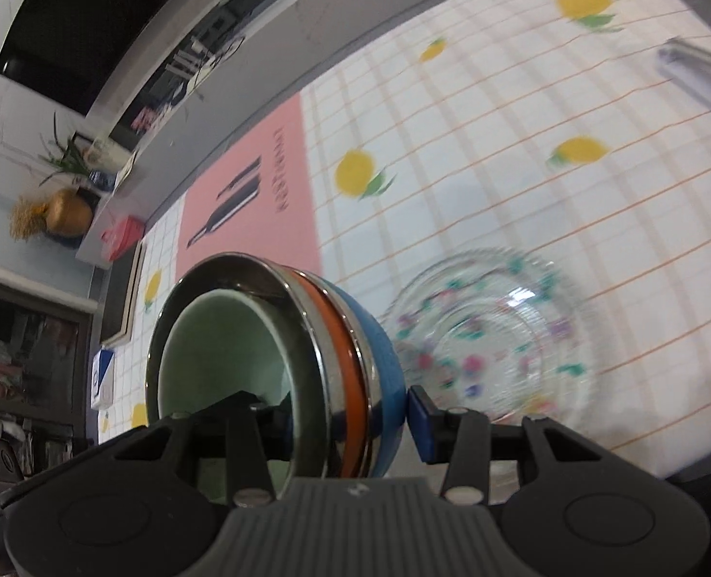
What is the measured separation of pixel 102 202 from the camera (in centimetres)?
181.9

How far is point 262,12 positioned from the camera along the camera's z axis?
1.214m

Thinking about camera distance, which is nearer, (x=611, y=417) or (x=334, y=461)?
(x=334, y=461)

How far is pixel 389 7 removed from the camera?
3.577 ft

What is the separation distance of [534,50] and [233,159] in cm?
44.6

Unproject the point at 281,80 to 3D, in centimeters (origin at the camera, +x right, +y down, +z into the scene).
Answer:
(-31.6, -89.0, 133.7)

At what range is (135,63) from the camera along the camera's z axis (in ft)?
4.096

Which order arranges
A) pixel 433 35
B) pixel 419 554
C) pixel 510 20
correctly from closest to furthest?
1. pixel 419 554
2. pixel 510 20
3. pixel 433 35

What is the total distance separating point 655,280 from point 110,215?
2.348 meters

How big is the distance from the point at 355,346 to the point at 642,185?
0.229 meters

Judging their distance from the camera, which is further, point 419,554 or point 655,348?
point 655,348

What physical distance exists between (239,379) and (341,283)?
172mm

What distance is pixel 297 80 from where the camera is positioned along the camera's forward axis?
4.426ft

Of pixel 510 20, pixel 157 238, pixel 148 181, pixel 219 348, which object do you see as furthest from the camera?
pixel 148 181

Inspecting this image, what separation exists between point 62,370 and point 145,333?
2.399 metres

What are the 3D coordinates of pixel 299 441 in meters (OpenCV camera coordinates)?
(-0.016, 0.042, 0.093)

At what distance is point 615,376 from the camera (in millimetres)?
167

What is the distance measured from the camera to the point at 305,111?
0.444m

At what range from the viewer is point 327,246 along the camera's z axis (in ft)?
1.095

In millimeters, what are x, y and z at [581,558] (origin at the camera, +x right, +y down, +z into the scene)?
(34, 40, 34)

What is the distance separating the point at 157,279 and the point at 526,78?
0.605 m

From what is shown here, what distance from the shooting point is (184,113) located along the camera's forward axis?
1.360m
